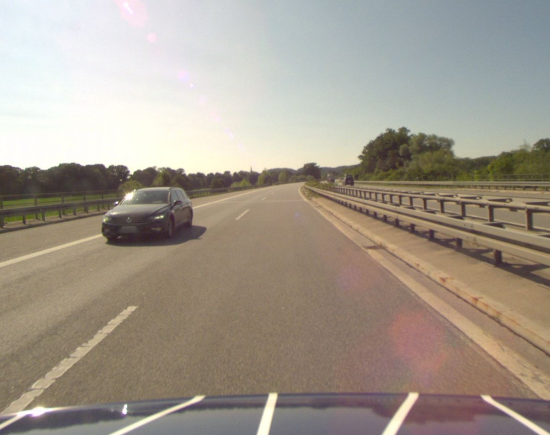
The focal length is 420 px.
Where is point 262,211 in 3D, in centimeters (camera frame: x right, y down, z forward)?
(-67, -39, 2259)

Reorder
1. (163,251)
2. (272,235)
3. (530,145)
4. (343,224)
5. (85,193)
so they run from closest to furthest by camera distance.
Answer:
1. (163,251)
2. (272,235)
3. (343,224)
4. (85,193)
5. (530,145)

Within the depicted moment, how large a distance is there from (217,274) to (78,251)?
4.94 metres

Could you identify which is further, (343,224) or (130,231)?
(343,224)

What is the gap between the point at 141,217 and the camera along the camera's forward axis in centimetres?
1121

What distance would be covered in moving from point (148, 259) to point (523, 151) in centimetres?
4790

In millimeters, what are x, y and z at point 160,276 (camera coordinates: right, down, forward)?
(-2065, 1040, 7531)

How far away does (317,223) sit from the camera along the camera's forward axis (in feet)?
52.0

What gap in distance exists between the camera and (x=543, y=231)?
376 inches

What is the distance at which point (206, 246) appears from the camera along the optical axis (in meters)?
10.9

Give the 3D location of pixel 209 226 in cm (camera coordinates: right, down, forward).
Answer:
(-251, 30, 1573)

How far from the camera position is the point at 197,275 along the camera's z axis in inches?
300

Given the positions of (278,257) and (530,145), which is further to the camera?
(530,145)

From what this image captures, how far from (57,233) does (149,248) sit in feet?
18.3

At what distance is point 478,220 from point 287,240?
5.78 m

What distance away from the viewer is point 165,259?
9.16 metres

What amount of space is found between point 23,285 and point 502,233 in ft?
30.5

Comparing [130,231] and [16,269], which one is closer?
[16,269]

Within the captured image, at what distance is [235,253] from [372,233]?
157 inches

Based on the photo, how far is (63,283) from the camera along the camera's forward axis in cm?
720

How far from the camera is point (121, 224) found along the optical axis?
36.4ft

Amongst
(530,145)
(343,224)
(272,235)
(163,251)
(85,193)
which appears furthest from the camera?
(530,145)

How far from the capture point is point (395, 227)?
1146 centimetres
